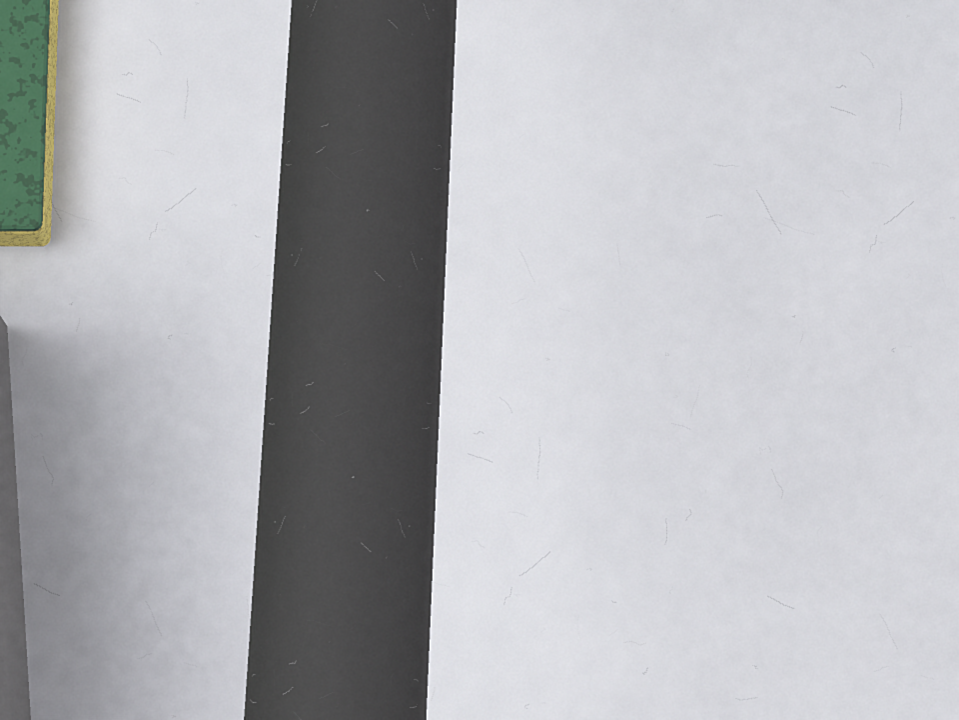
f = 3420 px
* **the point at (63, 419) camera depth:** 1.3 metres
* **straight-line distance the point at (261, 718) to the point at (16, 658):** 0.4 metres
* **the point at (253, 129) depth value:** 1.3 metres
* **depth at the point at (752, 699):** 1.2 metres
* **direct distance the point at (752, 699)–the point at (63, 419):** 0.3 metres
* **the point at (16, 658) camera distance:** 1.2 metres
